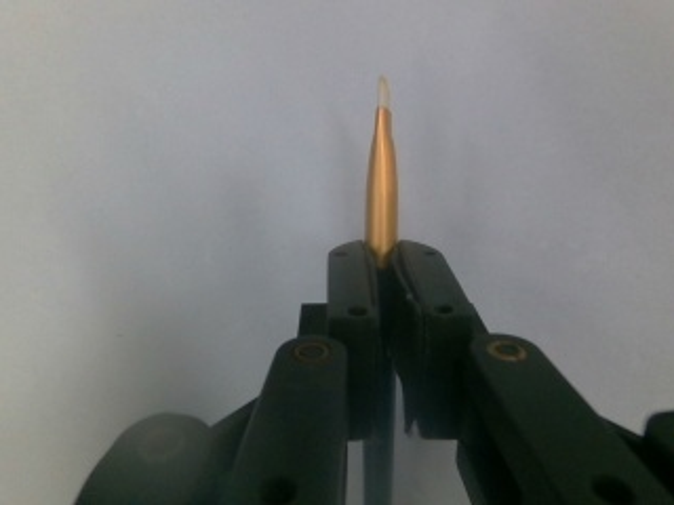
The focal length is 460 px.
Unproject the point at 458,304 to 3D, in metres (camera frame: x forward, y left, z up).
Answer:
(0.077, -0.020, -0.009)

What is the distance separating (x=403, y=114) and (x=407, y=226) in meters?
0.033

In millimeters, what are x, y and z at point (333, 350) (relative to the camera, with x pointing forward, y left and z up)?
(70, 0, -15)

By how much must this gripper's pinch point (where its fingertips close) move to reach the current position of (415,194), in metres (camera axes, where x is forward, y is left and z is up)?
(0.018, -0.013, 0.023)

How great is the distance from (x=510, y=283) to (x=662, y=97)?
0.222ft

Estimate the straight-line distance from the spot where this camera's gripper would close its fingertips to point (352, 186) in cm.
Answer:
3.3

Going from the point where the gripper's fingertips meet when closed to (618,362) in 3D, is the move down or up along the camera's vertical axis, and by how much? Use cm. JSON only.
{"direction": "down", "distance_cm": 2.4}

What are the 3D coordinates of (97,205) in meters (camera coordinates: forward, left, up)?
(0.138, 0.072, 0.014)

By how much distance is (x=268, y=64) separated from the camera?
0.136 meters

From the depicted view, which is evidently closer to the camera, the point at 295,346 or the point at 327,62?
the point at 295,346

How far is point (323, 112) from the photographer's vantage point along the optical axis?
0.134 meters

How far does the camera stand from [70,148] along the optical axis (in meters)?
0.140

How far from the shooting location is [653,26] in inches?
5.05

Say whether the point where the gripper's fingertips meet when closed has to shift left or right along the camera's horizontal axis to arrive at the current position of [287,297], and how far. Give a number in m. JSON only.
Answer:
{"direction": "left", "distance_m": 0.024}

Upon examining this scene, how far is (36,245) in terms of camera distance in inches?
5.47

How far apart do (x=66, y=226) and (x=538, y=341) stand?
0.466ft

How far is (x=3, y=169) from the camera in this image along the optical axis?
141 millimetres

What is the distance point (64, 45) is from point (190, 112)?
47 mm

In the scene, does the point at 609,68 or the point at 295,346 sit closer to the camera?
the point at 295,346

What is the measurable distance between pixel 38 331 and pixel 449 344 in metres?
0.126

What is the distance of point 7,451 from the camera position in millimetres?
136

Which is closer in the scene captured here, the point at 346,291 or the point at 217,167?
the point at 346,291

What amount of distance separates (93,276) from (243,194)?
51 mm

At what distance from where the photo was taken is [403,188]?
13.0 cm

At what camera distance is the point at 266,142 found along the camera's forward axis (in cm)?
13.5
